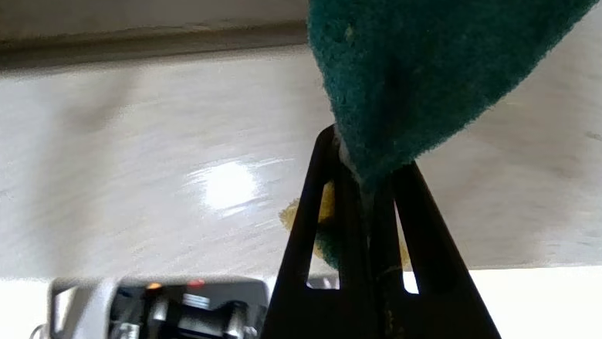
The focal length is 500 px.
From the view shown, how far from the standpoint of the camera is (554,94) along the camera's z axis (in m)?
0.206

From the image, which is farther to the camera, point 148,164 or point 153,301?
point 153,301

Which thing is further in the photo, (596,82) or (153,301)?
(153,301)

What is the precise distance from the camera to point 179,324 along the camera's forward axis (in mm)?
1016

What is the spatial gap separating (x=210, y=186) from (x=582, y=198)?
0.547ft

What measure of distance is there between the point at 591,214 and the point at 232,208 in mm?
161

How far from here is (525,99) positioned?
0.684ft

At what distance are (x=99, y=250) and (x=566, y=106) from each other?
0.224 metres

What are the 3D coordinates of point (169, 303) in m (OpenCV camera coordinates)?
(-0.265, 0.268, 1.005)

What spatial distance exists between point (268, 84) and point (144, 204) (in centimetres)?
8.2

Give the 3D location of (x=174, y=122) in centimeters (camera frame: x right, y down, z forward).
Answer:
(-5.8, -2.1, 22.7)

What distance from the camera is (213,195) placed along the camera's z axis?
23.2cm

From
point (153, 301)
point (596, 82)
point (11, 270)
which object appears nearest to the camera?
point (596, 82)

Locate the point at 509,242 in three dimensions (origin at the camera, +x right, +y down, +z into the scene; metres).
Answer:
(0.094, 0.033, 0.222)

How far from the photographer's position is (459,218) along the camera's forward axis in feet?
0.730

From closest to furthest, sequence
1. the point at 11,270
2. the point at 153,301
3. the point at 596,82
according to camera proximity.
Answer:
1. the point at 596,82
2. the point at 11,270
3. the point at 153,301

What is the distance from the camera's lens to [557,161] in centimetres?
21.2

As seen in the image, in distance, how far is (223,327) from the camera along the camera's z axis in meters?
1.039

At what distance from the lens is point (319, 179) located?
0.112m

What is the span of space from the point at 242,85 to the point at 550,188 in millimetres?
143

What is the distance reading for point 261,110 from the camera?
0.221m

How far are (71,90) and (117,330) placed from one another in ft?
2.846
